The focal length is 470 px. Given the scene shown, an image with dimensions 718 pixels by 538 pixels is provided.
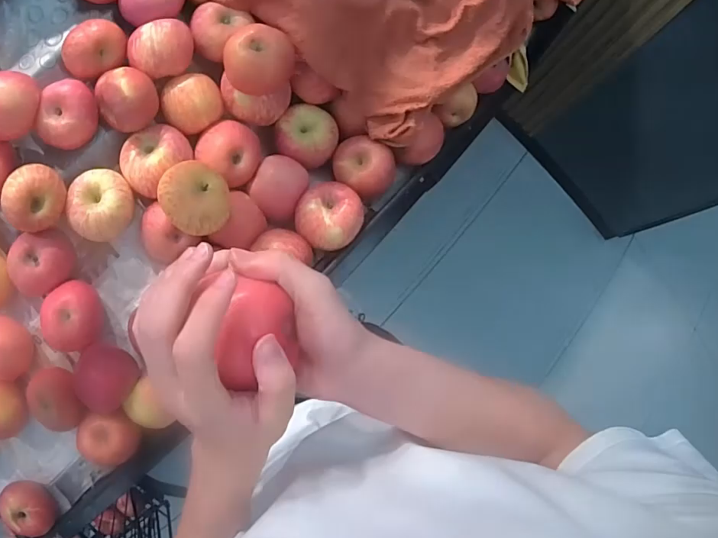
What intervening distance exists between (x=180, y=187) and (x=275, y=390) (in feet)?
0.850

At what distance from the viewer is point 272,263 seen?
0.912ft

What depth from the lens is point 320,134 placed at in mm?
542

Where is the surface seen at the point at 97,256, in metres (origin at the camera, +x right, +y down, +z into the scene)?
(-0.308, -0.013, 0.495)

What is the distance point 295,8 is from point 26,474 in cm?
66.5

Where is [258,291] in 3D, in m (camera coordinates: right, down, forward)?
(-0.060, 0.014, 0.275)

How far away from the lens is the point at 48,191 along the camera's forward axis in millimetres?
402

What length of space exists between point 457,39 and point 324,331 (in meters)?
0.410

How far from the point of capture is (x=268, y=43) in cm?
43.6

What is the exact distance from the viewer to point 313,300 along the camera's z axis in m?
0.286

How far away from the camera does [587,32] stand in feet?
3.446

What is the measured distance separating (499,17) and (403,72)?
15.9cm

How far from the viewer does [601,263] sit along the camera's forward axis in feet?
5.299

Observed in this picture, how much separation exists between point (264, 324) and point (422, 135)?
14.25 inches

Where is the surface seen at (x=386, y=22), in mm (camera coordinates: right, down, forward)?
(42, -276, 479)

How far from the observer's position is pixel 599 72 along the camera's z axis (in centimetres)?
114.2

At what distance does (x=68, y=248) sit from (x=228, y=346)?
344mm

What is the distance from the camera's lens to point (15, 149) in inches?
17.06
